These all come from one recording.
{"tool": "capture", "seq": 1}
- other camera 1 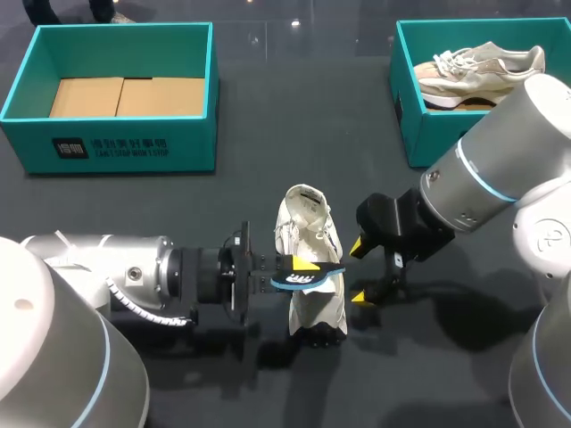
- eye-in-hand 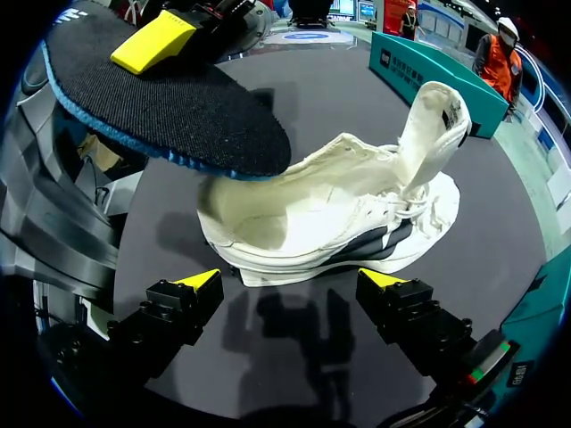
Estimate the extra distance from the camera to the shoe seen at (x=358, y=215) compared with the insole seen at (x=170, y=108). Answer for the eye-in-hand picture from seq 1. approx. 5.2 cm
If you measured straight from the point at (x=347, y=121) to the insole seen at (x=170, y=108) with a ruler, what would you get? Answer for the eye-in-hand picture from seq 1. approx. 32.4 cm
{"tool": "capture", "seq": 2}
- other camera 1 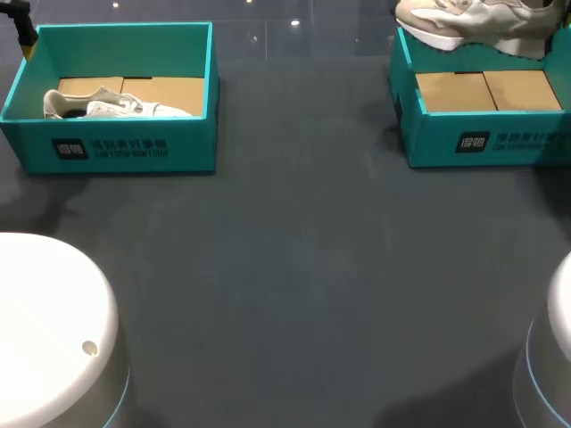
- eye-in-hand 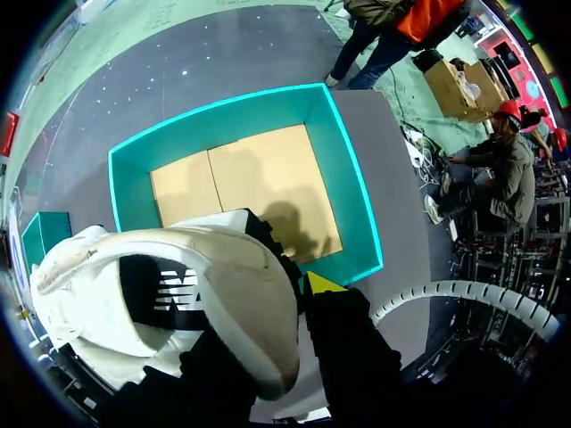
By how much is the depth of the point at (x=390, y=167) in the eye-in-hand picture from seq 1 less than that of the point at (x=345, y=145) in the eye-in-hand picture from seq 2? 10.8 cm
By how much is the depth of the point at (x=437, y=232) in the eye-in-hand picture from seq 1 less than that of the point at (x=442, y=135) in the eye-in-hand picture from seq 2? 128.0 cm
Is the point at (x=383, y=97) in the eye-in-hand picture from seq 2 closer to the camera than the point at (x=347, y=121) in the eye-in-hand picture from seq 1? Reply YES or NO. NO
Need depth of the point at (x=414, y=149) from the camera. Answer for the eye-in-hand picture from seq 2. approx. 132.0 cm
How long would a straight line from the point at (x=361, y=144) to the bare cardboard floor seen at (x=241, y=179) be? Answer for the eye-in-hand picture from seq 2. approx. 28.5 cm
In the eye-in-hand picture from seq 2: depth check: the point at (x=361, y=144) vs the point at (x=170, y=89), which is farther the point at (x=170, y=89)
